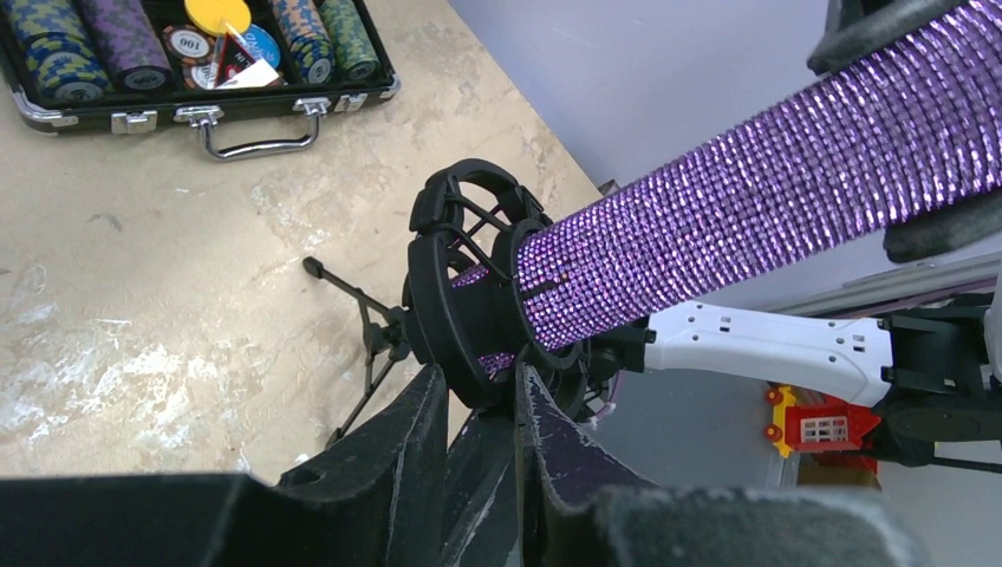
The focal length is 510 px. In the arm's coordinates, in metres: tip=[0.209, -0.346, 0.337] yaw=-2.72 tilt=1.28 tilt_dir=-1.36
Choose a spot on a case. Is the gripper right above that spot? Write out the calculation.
Case: pixel (127, 112)
Spot straight below the gripper: (251, 441)
Gap right in the image ≈ -0.131 m
Gap up in the image ≈ 0.218 m
Image right, in the arm's axes = (cos(yaw), sin(yaw)) = (cos(-2.72), sin(-2.72)) = (-0.912, -0.409)
Image up, in the arm's axes = (-sin(yaw), cos(yaw)) = (0.409, -0.912)
Move = gap right · image right + gap up · image up = -0.131 · (-0.912, -0.409) + 0.218 · (0.409, -0.912) = (0.209, -0.145) m
New position = tip + move = (0.209, -0.346) + (0.209, -0.145) = (0.418, -0.491) m
Length of the move = √(0.209² + (-0.145)²) = 0.254 m
Lined up (within 0.02 m)? 0.254 ≥ 0.02, so no
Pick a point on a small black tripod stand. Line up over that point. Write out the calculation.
Small black tripod stand: pixel (381, 337)
Spot straight below the gripper: (251, 441)
Gap right in the image ≈ 0.088 m
Gap up in the image ≈ 0.093 m
Image right, in the arm's axes = (cos(yaw), sin(yaw)) = (cos(-2.72), sin(-2.72)) = (-0.912, -0.409)
Image up, in the arm's axes = (-sin(yaw), cos(yaw)) = (0.409, -0.912)
Move = gap right · image right + gap up · image up = 0.088 · (-0.912, -0.409) + 0.093 · (0.409, -0.912) = (-0.042, -0.121) m
New position = tip + move = (0.209, -0.346) + (-0.042, -0.121) = (0.167, -0.467) m
Length of the move = √((-0.042)² + (-0.121)²) = 0.128 m
Lined up before moving (within 0.02 m)? 0.128 ≥ 0.02, so no
